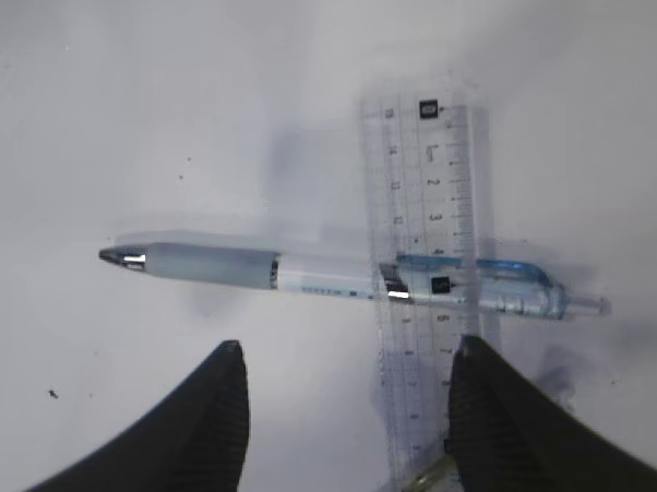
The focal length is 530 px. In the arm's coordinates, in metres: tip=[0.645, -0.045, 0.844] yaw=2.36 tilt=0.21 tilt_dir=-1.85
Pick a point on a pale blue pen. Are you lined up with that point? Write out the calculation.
Pale blue pen: pixel (327, 272)
Where the gripper would land: (357, 292)
Gap right in the image: about -0.008 m
Gap up in the image: about 0.006 m
Image right, in the arm's axes = (cos(yaw), sin(yaw)) = (cos(2.36), sin(2.36)) = (-0.710, 0.704)
Image up, in the arm's axes = (-sin(yaw), cos(yaw)) = (-0.704, -0.710)
Move = gap right * image right + gap up * image up = -0.008 * (-0.710, 0.704) + 0.006 * (-0.704, -0.710) = (0.001, -0.010) m
New position = tip + move = (0.645, -0.045) + (0.001, -0.010) = (0.646, -0.055) m
Length of the move = sqrt(0.001^2 + (-0.010)^2) = 0.010 m
Lined up (within 0.02 m)? 0.010 < 0.02, so yes
